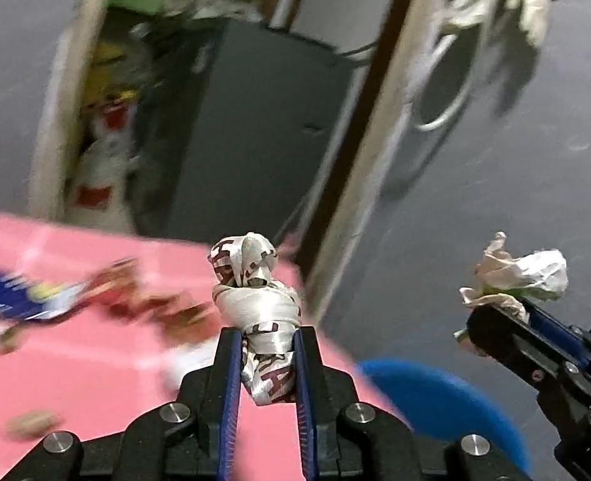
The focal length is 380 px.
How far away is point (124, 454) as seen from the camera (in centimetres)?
6.1

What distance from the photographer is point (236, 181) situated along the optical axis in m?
1.180

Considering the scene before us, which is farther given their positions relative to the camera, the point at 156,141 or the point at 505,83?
the point at 156,141

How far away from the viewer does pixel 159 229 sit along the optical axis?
1.188 meters

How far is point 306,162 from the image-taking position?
1284 mm

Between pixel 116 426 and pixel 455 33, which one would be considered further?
pixel 455 33

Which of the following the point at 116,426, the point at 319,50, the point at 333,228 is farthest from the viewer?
the point at 319,50

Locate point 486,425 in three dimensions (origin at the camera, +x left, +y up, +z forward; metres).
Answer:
(-0.257, -0.240, 0.416)

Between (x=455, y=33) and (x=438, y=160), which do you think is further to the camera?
(x=438, y=160)

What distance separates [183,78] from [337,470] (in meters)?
1.287

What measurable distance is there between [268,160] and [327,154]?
0.765ft

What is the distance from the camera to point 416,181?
0.961 metres

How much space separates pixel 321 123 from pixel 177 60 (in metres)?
0.564

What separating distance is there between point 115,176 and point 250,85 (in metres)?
0.791

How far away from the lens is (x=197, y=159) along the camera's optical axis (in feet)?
3.528

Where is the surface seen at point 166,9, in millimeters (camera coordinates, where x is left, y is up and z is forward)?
(575, 1073, 1466)

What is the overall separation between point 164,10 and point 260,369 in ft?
6.016

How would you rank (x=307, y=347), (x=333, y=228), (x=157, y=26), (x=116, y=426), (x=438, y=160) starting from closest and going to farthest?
1. (x=307, y=347)
2. (x=116, y=426)
3. (x=438, y=160)
4. (x=333, y=228)
5. (x=157, y=26)

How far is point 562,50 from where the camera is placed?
23.89 inches

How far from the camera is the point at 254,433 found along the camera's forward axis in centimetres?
20.2

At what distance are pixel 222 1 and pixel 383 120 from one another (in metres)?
1.347

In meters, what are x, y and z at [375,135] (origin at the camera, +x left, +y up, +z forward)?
(-0.202, 0.261, 0.919)

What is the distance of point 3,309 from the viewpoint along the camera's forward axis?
19.7cm
